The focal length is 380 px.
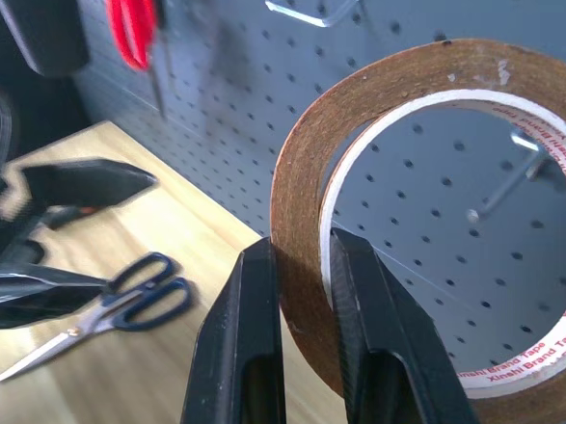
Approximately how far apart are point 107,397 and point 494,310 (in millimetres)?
304

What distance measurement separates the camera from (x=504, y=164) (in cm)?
19.2

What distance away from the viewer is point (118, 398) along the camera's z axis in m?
0.309

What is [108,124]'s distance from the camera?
0.629 metres

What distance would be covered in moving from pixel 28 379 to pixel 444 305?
0.352m

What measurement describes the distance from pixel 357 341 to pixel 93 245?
17.25 inches

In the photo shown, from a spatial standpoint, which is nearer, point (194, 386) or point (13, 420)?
point (194, 386)

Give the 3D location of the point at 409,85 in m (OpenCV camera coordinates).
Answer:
(0.032, -0.032, 0.097)

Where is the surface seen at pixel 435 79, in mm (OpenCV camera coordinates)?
(38, -33, 96)

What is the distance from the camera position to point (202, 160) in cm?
45.0

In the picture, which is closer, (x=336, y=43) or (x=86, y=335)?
(x=336, y=43)

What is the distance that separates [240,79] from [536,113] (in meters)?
0.259

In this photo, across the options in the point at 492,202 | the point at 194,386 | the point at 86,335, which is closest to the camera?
the point at 194,386

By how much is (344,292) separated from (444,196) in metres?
0.174

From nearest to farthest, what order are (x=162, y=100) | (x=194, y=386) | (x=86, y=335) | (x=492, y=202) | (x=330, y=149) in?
1. (x=194, y=386)
2. (x=330, y=149)
3. (x=492, y=202)
4. (x=86, y=335)
5. (x=162, y=100)

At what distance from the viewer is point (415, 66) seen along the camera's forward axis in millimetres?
97

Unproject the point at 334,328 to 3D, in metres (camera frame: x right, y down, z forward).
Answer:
(0.012, 0.028, 0.093)

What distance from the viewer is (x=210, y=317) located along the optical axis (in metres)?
0.071

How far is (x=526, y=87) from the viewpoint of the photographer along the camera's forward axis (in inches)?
3.73

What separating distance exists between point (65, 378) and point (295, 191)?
1.094 feet

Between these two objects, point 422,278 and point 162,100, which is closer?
point 422,278

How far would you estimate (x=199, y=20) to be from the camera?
1.027 feet

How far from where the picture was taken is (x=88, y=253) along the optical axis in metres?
0.427
